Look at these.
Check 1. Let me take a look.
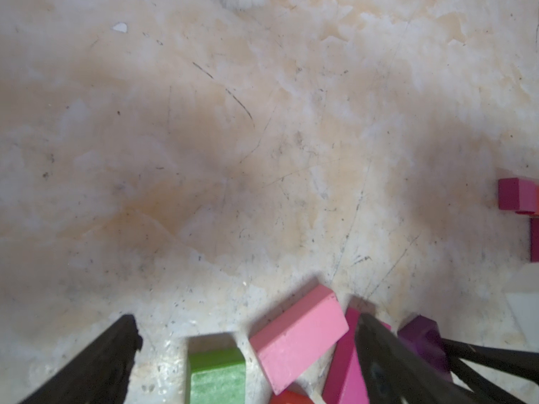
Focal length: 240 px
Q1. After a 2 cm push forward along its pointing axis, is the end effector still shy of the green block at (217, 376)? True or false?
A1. False.

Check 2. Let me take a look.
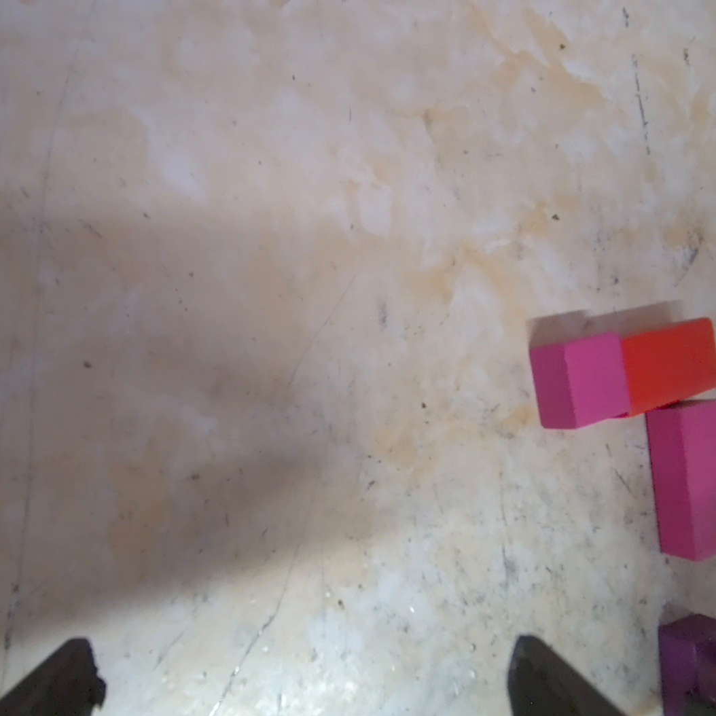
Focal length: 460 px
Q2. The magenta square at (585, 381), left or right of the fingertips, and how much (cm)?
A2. Right: 10.5 cm.

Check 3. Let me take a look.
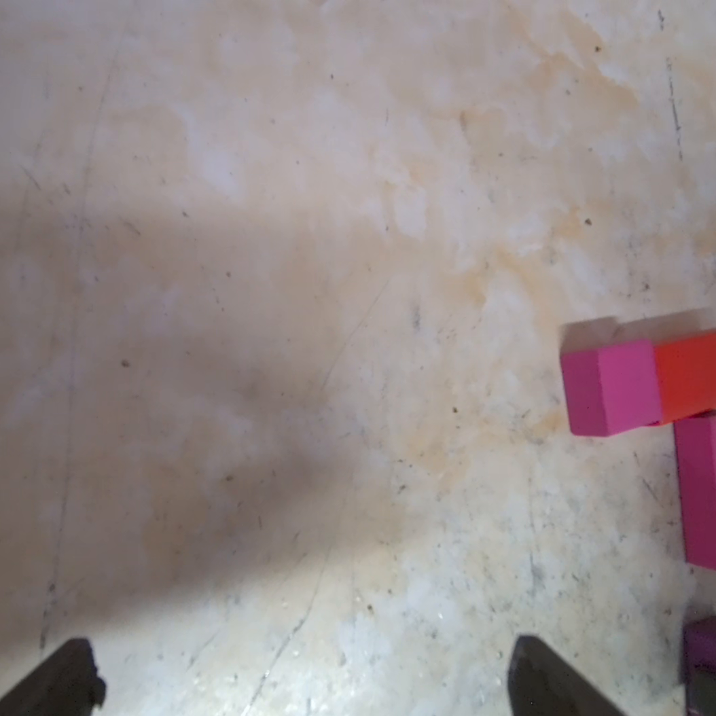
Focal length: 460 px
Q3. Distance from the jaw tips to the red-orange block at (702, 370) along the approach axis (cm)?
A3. 10.5 cm.

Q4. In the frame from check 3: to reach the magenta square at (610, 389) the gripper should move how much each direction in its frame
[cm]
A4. Right: 11.1 cm, up: 1.9 cm, forward: 8.5 cm.

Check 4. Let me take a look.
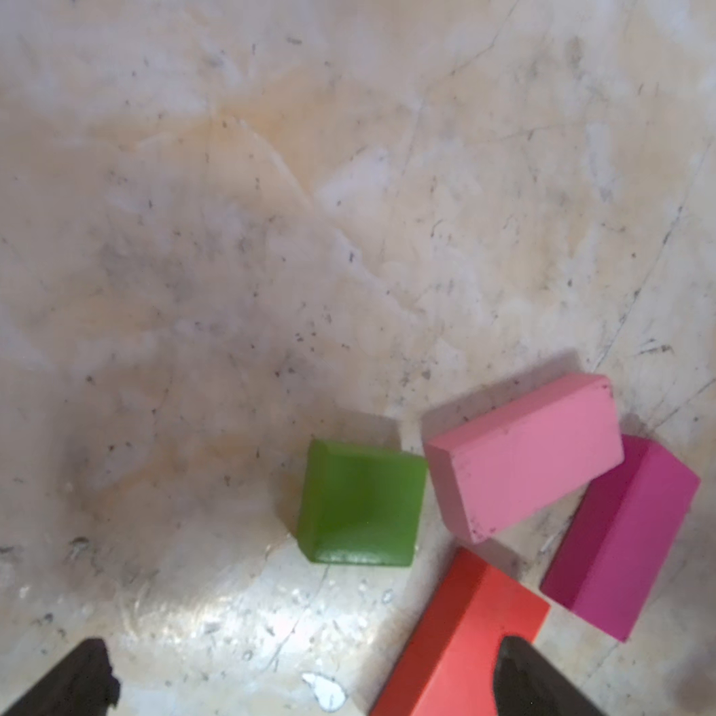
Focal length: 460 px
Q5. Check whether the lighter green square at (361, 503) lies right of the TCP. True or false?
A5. True.

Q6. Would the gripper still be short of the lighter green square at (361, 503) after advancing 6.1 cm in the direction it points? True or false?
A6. False.

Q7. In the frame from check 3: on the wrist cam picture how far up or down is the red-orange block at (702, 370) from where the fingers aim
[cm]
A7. Up: 1.7 cm.

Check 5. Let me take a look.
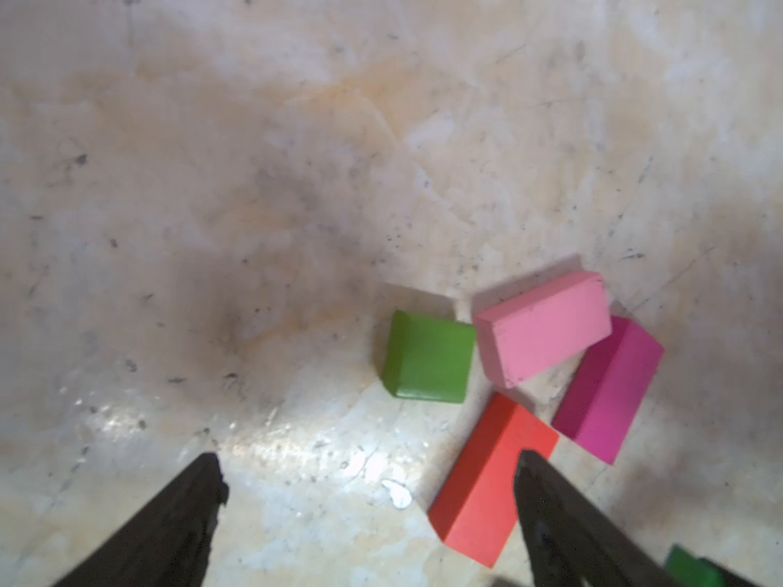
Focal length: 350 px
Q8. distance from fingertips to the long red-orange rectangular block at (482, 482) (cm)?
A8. 7.4 cm.

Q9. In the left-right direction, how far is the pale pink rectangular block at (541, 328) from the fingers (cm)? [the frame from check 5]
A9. Right: 7.4 cm.

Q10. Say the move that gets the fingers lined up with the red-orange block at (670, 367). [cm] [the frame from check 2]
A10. Right: 15.0 cm, up: 1.7 cm.

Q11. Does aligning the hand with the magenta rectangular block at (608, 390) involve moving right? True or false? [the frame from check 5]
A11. True.

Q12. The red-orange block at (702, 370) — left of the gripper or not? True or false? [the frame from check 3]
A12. False.

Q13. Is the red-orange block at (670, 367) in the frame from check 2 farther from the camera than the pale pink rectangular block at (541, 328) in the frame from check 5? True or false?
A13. True.

